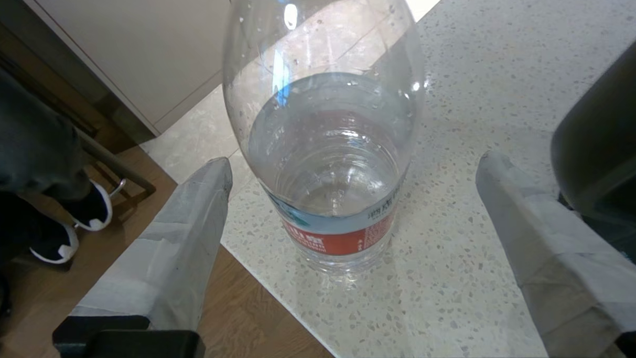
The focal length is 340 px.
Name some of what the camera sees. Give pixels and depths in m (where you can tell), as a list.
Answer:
- clear water bottle (328, 149)
- speckled counter (460, 285): 0.214 m

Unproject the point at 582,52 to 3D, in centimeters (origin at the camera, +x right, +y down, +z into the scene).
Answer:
(22.4, -10.7, 28.6)

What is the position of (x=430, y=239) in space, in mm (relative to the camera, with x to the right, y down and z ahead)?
(76, 41, 230)

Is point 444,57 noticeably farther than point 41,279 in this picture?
No

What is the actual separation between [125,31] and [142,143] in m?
0.450

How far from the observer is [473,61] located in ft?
0.957

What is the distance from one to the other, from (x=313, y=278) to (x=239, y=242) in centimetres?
6.1

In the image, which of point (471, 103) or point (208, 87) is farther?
point (208, 87)

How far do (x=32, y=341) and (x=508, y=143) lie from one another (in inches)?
55.79

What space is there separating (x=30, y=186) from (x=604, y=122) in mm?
861

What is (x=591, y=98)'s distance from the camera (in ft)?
0.362

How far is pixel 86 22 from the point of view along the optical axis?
3.203 ft

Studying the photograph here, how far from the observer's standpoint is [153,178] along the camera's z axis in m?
1.270

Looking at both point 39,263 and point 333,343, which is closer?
point 333,343

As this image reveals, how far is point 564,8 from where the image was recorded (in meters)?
0.310

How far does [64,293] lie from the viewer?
1.120 metres

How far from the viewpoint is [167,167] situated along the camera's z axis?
1297 mm

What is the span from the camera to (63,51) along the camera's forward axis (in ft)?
3.508
